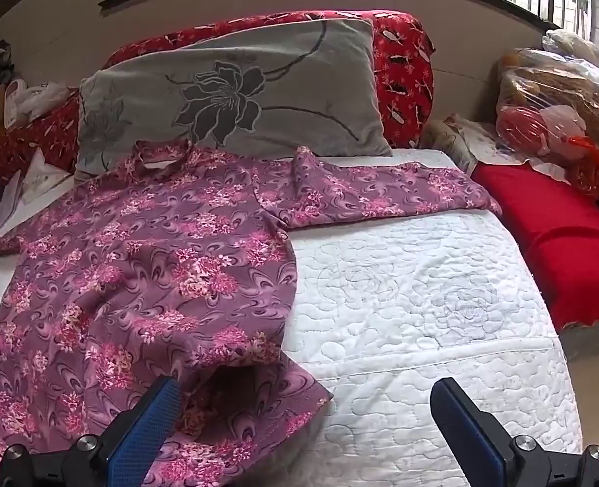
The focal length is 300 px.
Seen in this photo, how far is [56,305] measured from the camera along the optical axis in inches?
10.02

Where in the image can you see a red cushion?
(579, 239)

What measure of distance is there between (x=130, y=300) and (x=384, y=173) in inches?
15.87

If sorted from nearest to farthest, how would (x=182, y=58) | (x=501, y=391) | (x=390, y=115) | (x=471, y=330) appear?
1. (x=501, y=391)
2. (x=471, y=330)
3. (x=182, y=58)
4. (x=390, y=115)

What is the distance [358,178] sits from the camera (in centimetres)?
45.7

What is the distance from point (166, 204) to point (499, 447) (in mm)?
443

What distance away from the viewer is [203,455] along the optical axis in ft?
0.577

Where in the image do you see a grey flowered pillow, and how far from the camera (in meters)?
[249, 96], 0.485 meters

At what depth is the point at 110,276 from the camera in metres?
0.280

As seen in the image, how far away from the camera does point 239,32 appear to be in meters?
0.467

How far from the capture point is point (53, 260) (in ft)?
1.076

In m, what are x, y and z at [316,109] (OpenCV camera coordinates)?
(0.028, -0.235, 0.491)

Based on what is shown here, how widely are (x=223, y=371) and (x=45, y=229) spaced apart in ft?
1.464

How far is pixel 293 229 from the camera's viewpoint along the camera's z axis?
36.4 cm

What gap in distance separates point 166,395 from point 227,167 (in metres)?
0.419

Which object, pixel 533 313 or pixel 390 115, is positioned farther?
pixel 390 115

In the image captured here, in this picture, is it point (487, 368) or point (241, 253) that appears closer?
point (487, 368)

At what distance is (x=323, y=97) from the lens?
0.483m

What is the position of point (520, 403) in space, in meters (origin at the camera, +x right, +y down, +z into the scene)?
(0.208, 0.139, 0.195)
